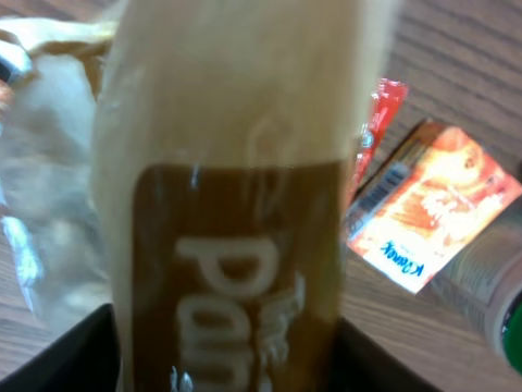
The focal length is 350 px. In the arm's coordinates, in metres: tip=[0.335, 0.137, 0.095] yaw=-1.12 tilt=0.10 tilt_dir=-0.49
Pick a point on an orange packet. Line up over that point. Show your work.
Orange packet: at (443, 190)
Going straight down, the gripper lands at: (207, 191)
Gap right in the picture ≈ 0.111 m
Gap up in the picture ≈ 0.009 m
Picture right, in the arm's axes = (cos(yaw), sin(yaw)) = (cos(-1.12), sin(-1.12)) = (0.436, -0.900)
Picture up, in the arm's axes = (-sin(yaw), cos(yaw)) = (0.900, 0.436)
Move = gap right × picture right + gap up × picture up = 0.111 × (0.436, -0.900) + 0.009 × (0.900, 0.436) = (0.056, -0.096) m
New position = tip + move = (0.335, 0.137) + (0.056, -0.096) = (0.391, 0.041) m
Distance to move = √(0.056² + (-0.096)²) = 0.111 m
Lined up already (within 0.02 m)? 0.111 ≥ 0.02, so no
